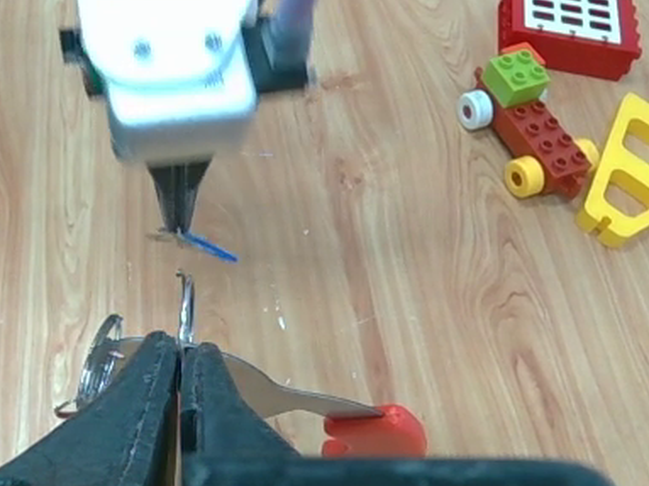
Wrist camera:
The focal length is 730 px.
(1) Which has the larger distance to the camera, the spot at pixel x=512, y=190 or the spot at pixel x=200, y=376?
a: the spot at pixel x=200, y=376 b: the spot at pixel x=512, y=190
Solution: b: the spot at pixel x=512, y=190
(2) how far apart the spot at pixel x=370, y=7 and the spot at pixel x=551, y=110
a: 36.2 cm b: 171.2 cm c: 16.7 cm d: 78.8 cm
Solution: c: 16.7 cm
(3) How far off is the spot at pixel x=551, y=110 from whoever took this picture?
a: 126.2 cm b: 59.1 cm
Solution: b: 59.1 cm
